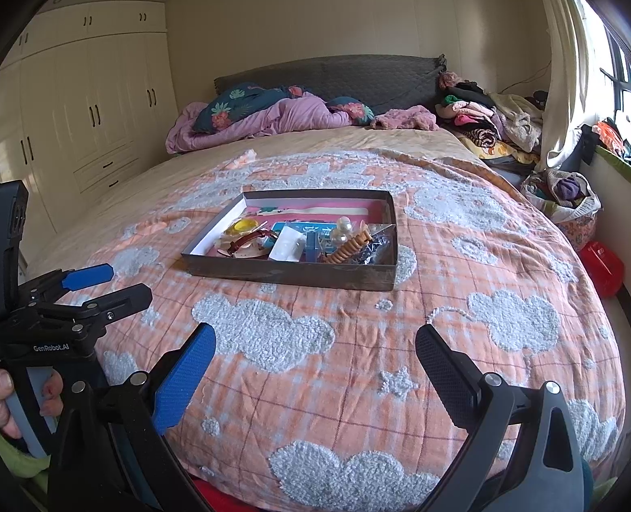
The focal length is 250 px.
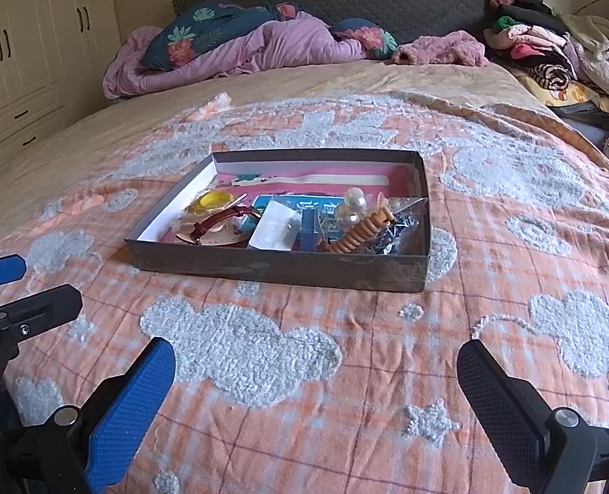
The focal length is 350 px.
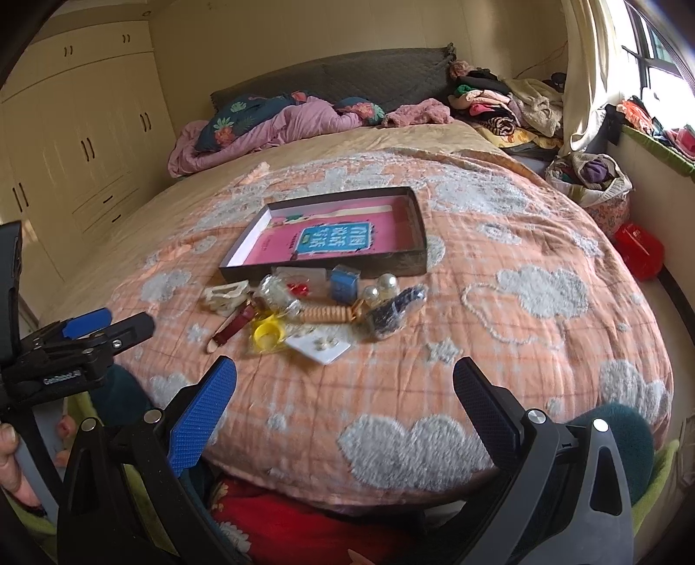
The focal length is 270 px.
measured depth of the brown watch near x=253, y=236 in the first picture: 33.6 cm.
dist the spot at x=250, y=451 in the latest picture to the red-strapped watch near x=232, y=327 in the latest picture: 15.2 cm.
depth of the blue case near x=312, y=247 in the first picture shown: 32.4 cm.
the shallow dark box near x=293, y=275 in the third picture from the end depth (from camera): 30.4 cm.
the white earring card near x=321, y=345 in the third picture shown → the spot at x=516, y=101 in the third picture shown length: 188.6 cm.
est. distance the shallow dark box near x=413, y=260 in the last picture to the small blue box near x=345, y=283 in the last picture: 9.2 cm.
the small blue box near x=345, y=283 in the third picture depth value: 30.8 cm.
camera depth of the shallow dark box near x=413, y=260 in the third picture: 32.7 cm.
